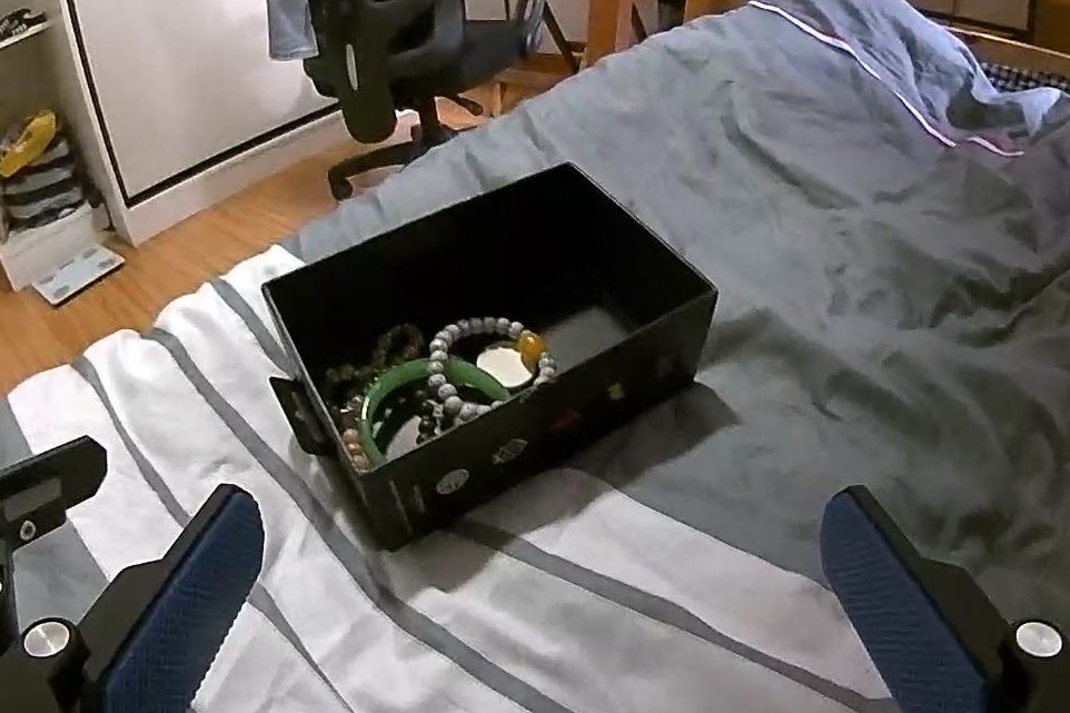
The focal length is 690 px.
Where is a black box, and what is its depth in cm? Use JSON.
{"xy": [547, 253], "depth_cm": 38.1}
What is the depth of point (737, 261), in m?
0.404
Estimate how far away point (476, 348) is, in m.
0.356
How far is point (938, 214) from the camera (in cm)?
42.6
